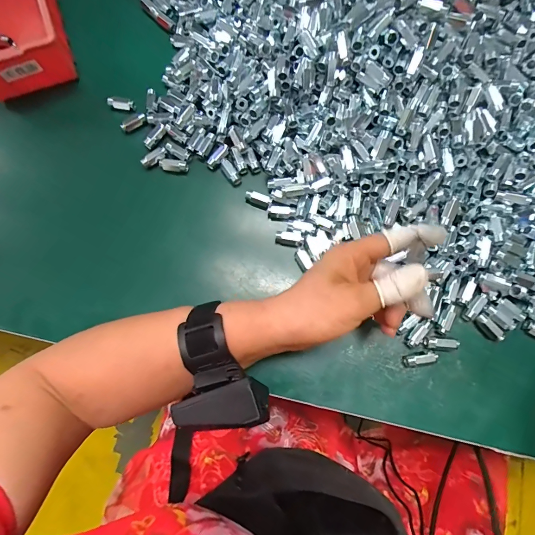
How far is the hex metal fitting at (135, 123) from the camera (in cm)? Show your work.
Opposite edges: (121, 130), (146, 115)
Physical size ~ 3.0 cm
Apparent size = sqrt((146 - 121)**2 + (130 - 115)**2) = 29 px
Focal length ~ 330 px
Depth = focal length * physical size / apparent size = 330 * 3.0 / 29 = 34.1 cm
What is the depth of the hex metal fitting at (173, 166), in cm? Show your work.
Opposite edges: (158, 164), (188, 168)
Physical size ~ 3.1 cm
Apparent size = sqrt((188 - 158)**2 + (168 - 164)**2) = 30 px
Depth = focal length * physical size / apparent size = 330 * 3.1 / 30 = 34.1 cm
